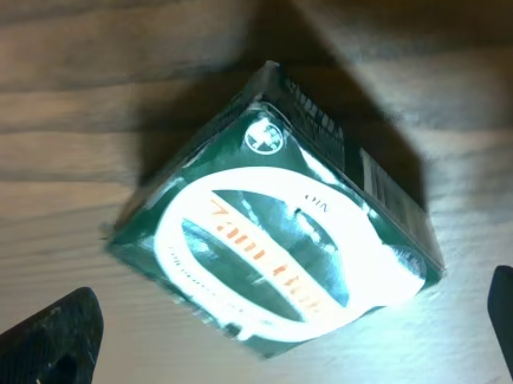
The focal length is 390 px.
How far is it from the fingertips to the green packet?
2.3 cm.
